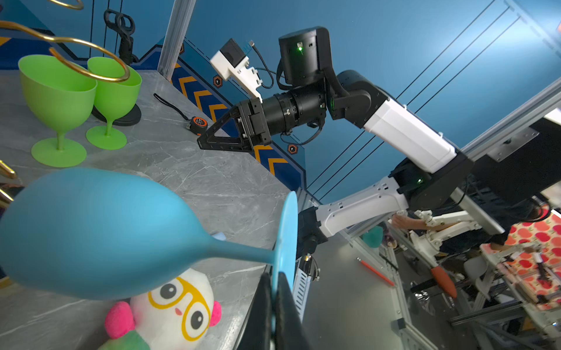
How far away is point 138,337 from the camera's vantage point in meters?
0.251

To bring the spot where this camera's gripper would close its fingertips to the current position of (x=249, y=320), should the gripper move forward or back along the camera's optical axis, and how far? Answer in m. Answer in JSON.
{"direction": "back", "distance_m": 0.028}

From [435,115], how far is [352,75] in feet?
1.550

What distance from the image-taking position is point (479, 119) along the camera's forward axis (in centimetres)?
56.9

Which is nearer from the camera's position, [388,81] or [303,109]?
[303,109]

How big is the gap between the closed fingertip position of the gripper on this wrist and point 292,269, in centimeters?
3.6

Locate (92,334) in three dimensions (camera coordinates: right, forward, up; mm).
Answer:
(-251, 272, -212)

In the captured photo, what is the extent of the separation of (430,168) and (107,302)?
572 mm

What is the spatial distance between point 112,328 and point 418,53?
2.790 ft

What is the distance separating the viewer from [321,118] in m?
0.330

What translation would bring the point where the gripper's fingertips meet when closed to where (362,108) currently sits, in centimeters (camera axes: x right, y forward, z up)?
(13.2, 19.5, 13.7)

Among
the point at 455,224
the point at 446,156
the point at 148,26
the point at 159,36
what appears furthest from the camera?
the point at 455,224

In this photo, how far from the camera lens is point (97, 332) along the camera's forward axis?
0.904 feet

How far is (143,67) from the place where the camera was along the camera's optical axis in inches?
29.77

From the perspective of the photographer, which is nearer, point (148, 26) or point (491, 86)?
point (491, 86)

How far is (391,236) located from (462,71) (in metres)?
0.713

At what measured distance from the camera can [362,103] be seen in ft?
0.937

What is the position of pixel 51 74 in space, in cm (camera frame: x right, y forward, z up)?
(-36.8, 32.5, 15.1)

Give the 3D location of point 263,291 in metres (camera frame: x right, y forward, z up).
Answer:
(-0.004, 0.079, -0.045)

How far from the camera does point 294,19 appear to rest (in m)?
0.624

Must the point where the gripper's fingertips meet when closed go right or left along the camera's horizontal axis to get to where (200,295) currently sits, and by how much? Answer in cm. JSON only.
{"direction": "left", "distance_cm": 11.5}

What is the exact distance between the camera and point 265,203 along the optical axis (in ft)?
2.154

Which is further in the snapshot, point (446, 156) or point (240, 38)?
point (240, 38)

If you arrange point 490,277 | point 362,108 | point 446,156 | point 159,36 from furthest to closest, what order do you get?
point 490,277 → point 159,36 → point 446,156 → point 362,108

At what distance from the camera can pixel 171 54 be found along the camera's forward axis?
30.78 inches

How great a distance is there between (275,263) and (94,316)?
36.0cm

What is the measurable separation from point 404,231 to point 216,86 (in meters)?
1.219
